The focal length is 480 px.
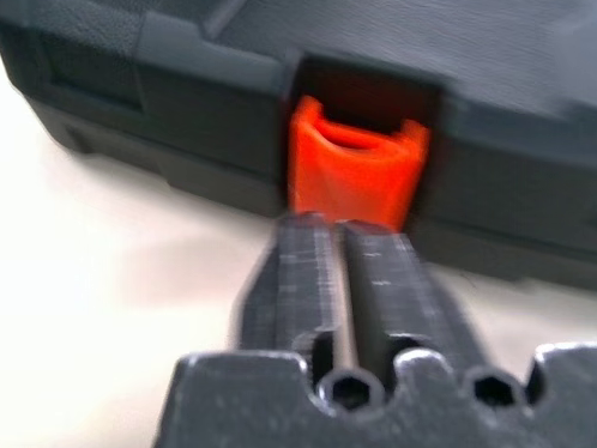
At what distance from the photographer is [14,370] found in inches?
4.87

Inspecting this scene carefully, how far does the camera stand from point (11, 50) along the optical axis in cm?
12.5

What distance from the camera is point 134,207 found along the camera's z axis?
154 millimetres

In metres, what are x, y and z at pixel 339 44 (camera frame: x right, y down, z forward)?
(0.009, -0.040, 0.104)

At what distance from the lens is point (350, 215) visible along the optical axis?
0.362 feet

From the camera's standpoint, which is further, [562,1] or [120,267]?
[120,267]

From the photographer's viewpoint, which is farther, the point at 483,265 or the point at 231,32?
the point at 483,265

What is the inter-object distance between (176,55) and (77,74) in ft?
0.113

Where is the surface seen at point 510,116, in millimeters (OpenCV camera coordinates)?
(43, -22, 95)

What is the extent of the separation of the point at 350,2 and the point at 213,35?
0.034 metres

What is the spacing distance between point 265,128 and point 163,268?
57mm

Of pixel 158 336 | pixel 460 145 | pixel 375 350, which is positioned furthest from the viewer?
pixel 158 336

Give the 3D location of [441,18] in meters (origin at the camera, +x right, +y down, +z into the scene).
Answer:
(0.034, -0.048, 0.109)

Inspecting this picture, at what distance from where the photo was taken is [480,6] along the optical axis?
11.2 centimetres

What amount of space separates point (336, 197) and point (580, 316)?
0.270 ft

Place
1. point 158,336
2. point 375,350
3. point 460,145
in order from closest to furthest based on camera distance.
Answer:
1. point 375,350
2. point 460,145
3. point 158,336

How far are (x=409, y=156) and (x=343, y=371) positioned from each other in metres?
0.056

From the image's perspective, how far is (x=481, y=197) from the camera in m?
0.107

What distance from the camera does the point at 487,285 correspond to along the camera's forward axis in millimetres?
138

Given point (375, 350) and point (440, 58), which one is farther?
point (440, 58)

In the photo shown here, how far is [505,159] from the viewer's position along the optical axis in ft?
0.317

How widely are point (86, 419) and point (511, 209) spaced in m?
0.115

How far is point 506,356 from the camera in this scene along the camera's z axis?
12.5 centimetres
